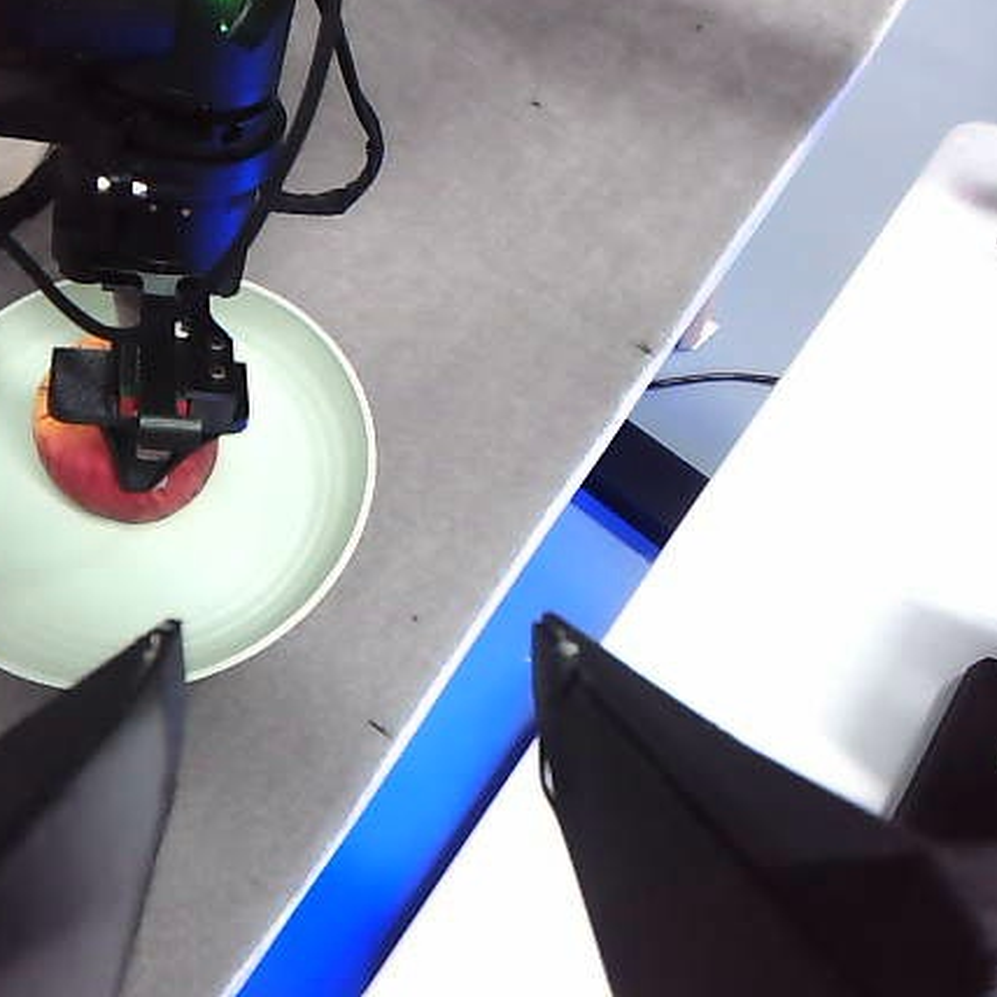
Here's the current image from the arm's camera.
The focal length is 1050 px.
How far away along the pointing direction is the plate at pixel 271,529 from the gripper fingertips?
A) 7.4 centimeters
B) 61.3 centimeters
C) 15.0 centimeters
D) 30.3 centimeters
D

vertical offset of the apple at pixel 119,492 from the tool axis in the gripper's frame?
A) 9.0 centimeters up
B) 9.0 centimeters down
B

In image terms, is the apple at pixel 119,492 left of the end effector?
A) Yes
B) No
A

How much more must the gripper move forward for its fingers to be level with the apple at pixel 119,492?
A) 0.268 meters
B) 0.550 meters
A

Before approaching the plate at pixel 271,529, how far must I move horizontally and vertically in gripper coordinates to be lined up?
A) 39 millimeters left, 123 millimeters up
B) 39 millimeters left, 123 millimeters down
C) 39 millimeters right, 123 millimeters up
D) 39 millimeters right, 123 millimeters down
B

